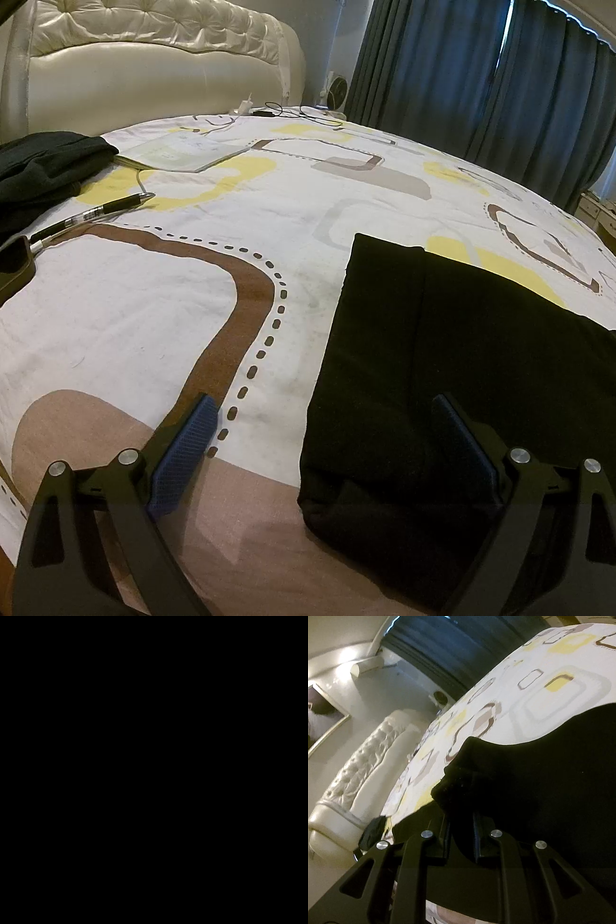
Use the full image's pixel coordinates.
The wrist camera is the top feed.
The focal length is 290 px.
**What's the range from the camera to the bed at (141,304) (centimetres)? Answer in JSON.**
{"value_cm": 14.8}

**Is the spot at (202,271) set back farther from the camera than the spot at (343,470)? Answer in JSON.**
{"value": true}

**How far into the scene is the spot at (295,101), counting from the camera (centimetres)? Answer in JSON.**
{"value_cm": 129.6}

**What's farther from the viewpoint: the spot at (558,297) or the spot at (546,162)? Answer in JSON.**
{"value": "spot at (546,162)"}

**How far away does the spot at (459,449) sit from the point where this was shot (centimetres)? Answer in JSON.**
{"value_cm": 7.9}

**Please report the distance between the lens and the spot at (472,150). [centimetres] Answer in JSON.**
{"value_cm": 223.2}

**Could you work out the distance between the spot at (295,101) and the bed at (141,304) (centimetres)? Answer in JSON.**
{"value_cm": 160.1}

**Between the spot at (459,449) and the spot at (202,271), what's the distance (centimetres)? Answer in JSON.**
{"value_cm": 17.1}

